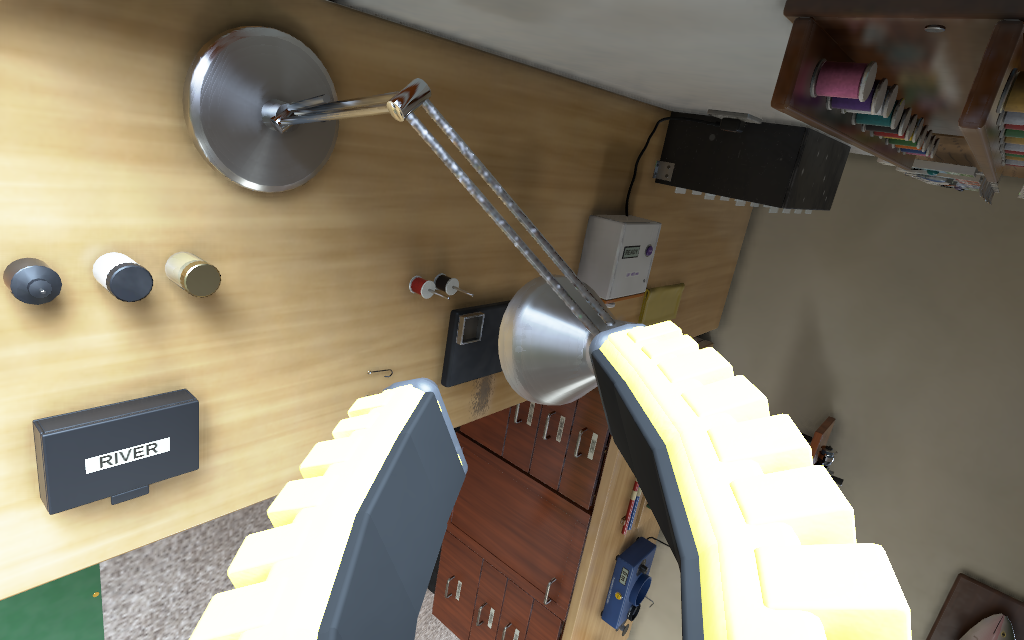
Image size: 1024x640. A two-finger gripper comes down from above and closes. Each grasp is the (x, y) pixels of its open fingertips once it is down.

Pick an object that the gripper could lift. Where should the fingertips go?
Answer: [[171, 294], [207, 251]]

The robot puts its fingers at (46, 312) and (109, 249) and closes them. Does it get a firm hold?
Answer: No

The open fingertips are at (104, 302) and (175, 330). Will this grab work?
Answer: No

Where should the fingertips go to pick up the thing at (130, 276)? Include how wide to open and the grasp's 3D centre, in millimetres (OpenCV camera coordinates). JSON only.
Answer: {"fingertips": [[95, 295], [143, 253]], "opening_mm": 57, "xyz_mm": [-379, -44, 560]}

